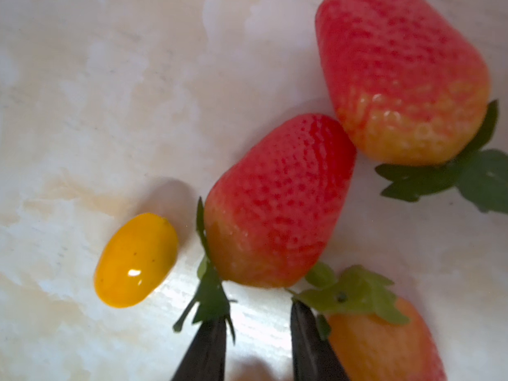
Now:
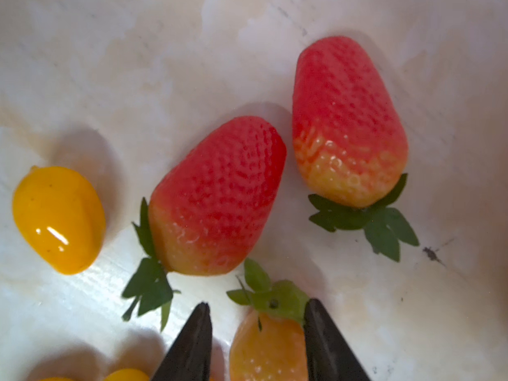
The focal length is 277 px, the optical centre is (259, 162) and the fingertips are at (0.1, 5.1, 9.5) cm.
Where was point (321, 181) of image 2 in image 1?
[381, 145]
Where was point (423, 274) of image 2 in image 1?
out of view
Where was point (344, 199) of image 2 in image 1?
[419, 157]
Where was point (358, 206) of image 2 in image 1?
[440, 161]
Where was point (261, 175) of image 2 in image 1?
[322, 169]
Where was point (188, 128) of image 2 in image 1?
[227, 142]
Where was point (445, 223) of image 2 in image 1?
out of view
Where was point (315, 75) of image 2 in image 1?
[337, 28]
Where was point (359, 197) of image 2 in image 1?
[437, 150]
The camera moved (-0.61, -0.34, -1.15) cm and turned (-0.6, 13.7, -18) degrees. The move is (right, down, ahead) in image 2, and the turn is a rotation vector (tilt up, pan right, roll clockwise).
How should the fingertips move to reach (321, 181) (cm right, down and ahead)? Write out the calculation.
Match in image 1: (381, 145)
Lens distortion: small, but non-square pixels can throw off triangulation
Depth ≈ 10.2 cm
Right of the camera = (x - centre x) * depth / focal length = (321 - 259) * 10.2 / 277 = 2.3 cm
Down from the camera = (y - centre y) * depth / focal length = (181 - 162) * 10.2 / 277 = 0.7 cm
From the fingertips = (right, down, depth) - fingertips = (2.3, 0.7, 10.2) - (0.1, 5.1, 9.5) = (2.2, -4.4, 0.7) cm
Would closing now pinch that exact spot? no
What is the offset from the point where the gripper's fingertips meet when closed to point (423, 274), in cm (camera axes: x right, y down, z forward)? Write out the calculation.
Match in image 1: out of view, so can't triangulate
Depth ≈ 13.4 cm
Right of the camera ≈ 8.0 cm
Down from the camera ≈ 5.1 cm
From the fingertips = (right, down, depth) - fingertips = (8.0, 5.1, 13.4) - (0.1, 5.1, 9.5) = (7.9, 0.0, 3.9) cm
Would closing now pinch that exact spot? no
